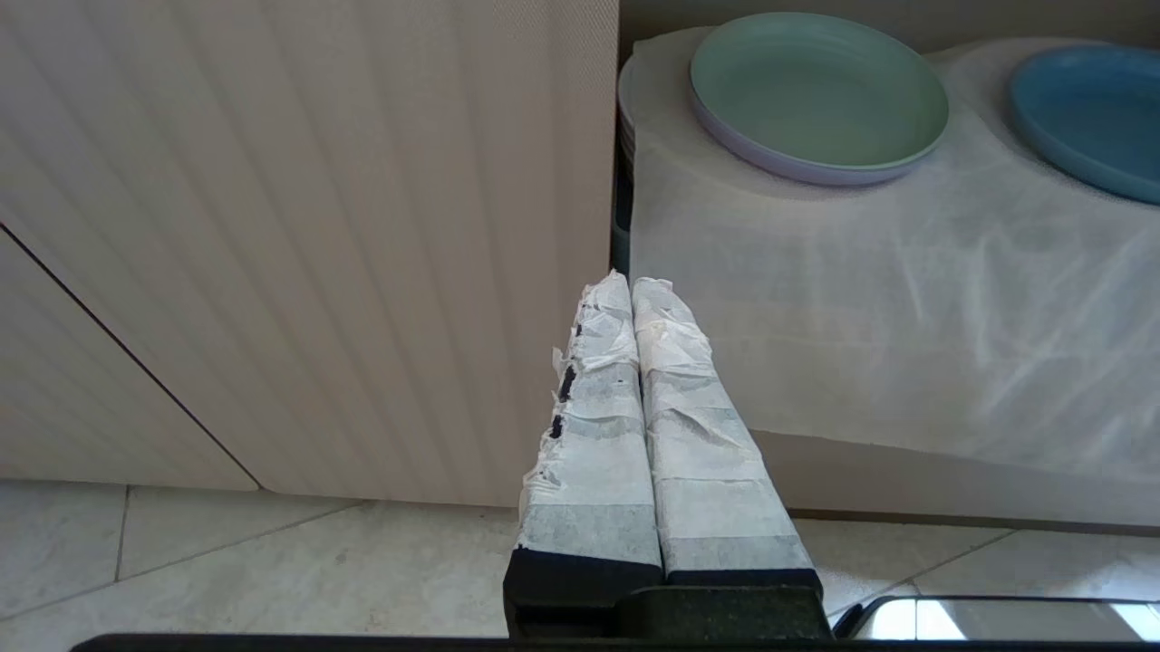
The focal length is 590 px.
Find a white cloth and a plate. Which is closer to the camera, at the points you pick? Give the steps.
White cloth: at (924, 306), depth ~ 41.2 cm
Plate: at (819, 98), depth ~ 47.2 cm
Comparison: 41.2 < 47.2
Answer: white cloth
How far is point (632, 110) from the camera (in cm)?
44.5
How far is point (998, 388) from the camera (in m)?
0.449
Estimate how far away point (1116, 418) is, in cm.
45.7
